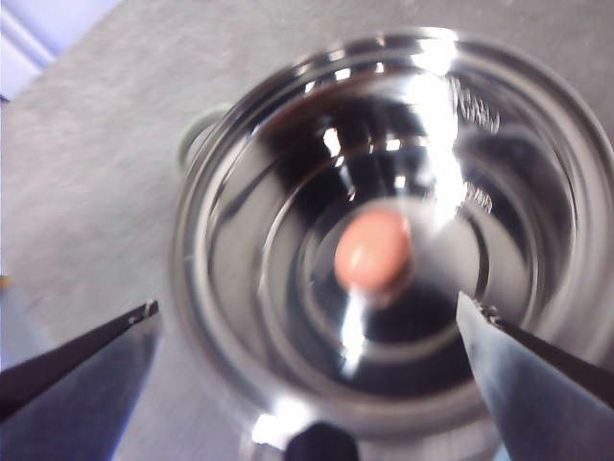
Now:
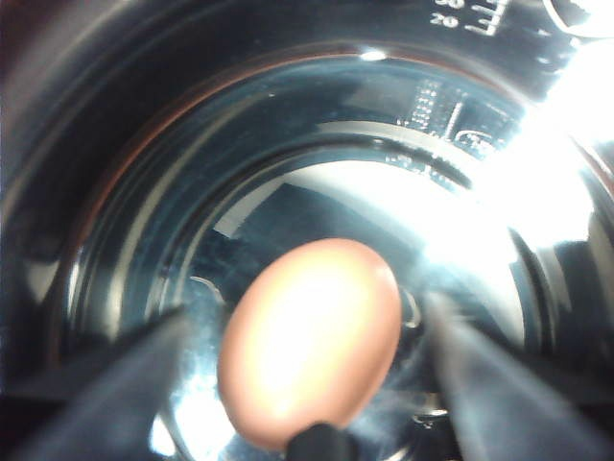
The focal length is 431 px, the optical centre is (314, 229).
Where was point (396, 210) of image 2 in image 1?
[418, 210]
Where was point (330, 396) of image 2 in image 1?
[379, 243]
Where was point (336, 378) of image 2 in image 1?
[381, 239]
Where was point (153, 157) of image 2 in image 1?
[313, 184]
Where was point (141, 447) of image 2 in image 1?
on the gripper
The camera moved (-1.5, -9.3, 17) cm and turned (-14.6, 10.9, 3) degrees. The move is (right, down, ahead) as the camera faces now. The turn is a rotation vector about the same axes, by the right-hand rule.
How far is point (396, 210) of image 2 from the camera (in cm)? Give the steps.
Same point in image 1: (418, 210)
Lens distortion: small
With the camera's turn undone = (418, 210) rotated by (14.6, -10.9, -3) degrees = (332, 95)
Shift in y = 95 − 210 = -115 px
Pixels from centre = 95 − 229 = -134 px
Depth = (focal length × move down − pixels from centre × move ahead) / shift = (431 × (-9.3) − (-134) × 17) / (-115) = (-4008.3 − (-2278)) / (-115) = -1730.3 / (-115) = 15.0 cm
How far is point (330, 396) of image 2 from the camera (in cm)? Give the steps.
Same point in image 1: (379, 243)
Lens distortion: small
With the camera's turn undone = (379, 243) rotated by (14.6, -10.9, -3) degrees = (294, 130)
Shift in y = 130 − 396 = -266 px
Pixels from centre = 130 − 229 = -99 px
Depth = (focal length × move down − pixels from centre × move ahead) / shift = (431 × (-9.3) − (-99) × 17) / (-266) = (-4008.3 − (-1683)) / (-266) = -2325.3 / (-266) = 8.7 cm
